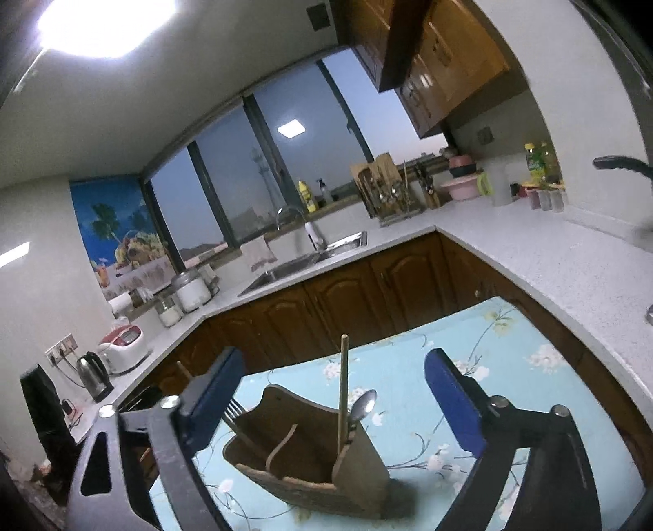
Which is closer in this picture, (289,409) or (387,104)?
(289,409)

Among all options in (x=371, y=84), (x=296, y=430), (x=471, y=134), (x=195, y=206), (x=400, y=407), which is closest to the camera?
(x=296, y=430)

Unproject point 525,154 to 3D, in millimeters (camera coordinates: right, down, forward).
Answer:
(890, -578, 788)

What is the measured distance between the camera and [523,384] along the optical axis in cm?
25.7

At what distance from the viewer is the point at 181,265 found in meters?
2.154

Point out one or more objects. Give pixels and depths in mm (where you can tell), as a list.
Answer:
- fork (232, 408)
- spoon (363, 404): 192 mm
- light blue flowered tablecloth (509, 367): 298 mm
- wooden utensil holder (309, 466): 217 mm
- white L-shaped counter (550, 253)

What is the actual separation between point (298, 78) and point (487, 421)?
2.247m

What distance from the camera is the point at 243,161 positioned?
5.943 ft

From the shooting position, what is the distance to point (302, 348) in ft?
4.642

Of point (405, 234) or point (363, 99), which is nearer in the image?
point (405, 234)

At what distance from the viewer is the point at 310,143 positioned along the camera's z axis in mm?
1710

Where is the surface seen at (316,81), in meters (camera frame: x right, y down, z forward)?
(-0.117, -1.573, 1.525)

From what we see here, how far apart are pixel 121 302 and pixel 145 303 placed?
0.229 meters

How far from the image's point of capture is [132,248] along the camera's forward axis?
1662 millimetres

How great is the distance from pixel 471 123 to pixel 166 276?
270.7cm

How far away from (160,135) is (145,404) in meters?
2.303

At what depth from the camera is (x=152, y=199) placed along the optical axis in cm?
195.1

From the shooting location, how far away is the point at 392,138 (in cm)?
158.3
